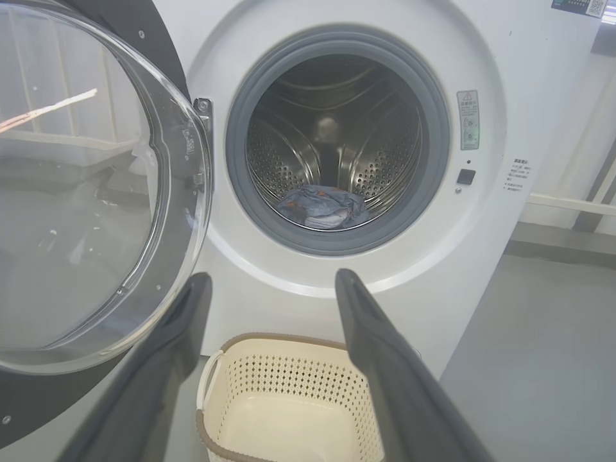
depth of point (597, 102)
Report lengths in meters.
1.150m
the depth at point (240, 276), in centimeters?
53.1cm
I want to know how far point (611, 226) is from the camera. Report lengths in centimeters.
136.2cm
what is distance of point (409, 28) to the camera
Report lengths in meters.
0.376m
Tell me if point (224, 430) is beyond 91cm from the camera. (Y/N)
N
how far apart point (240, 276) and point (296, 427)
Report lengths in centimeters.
28.5cm
